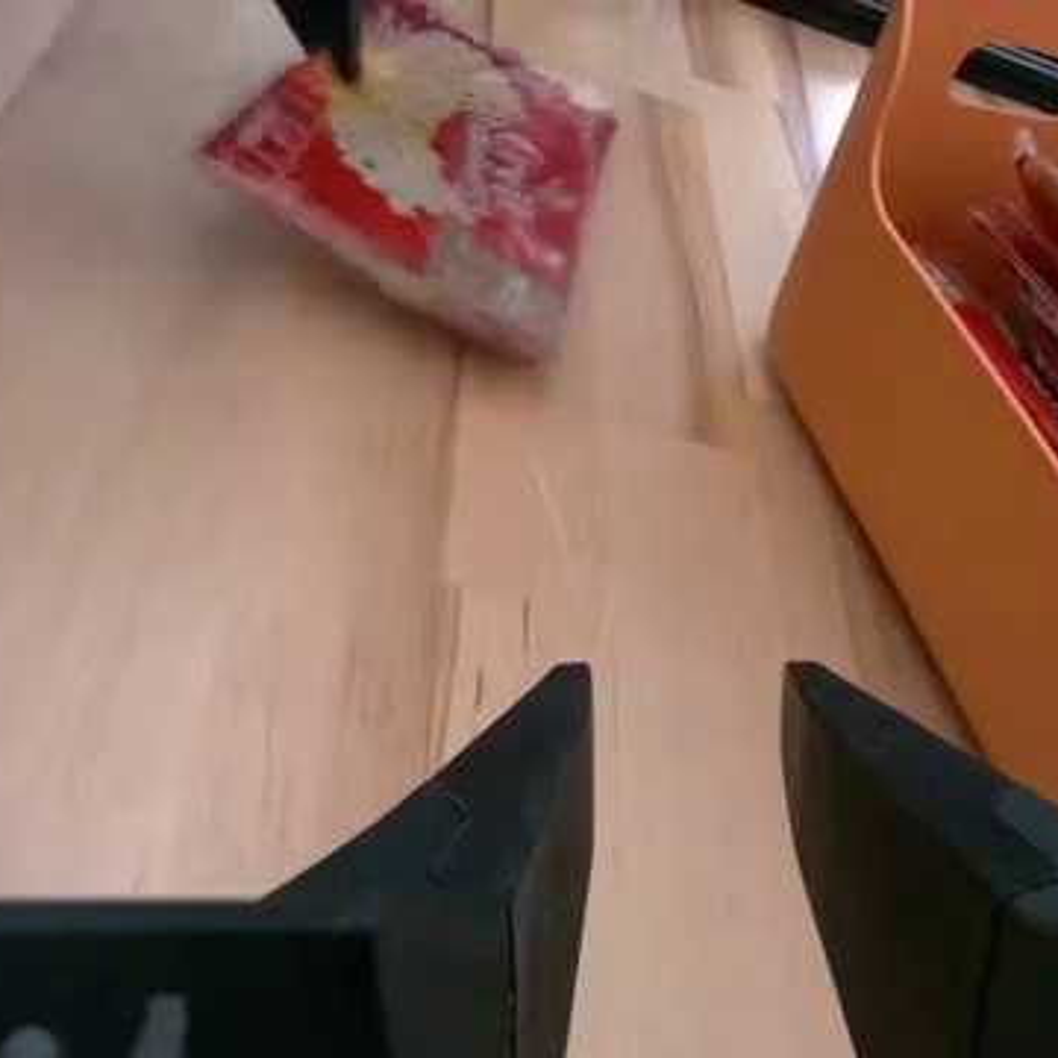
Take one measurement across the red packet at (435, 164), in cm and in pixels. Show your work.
Real size ≈ 9.3 cm
Edge pixels: (278, 82), (580, 239)
Size in the image = √((580 − 278)² + (239 − 82)²) = 340 px
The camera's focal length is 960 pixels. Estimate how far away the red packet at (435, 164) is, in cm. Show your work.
Distance from the camera = focal length × real size ÷ size in the image = 960 × 9.3 ÷ 340 = 26.3 cm
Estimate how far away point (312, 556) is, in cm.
21.9
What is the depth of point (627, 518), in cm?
25.8
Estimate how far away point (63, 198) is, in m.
0.257
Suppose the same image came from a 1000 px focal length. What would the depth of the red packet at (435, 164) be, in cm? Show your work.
Distance from the camera = focal length × real size ÷ size in the image = 1000 × 9.3 ÷ 340 = 27.4 cm
